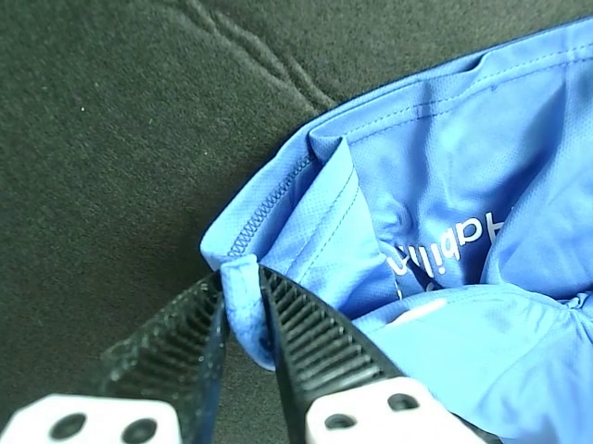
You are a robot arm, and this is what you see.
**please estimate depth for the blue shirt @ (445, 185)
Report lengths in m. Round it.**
About 0.20 meters.

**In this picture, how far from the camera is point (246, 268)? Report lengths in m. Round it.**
About 0.12 meters.

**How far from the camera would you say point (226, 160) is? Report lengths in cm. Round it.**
About 20 centimeters.

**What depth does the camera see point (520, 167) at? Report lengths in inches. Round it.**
About 8 inches.

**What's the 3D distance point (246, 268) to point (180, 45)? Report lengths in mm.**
About 113 millimeters.

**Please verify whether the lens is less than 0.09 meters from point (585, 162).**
No.

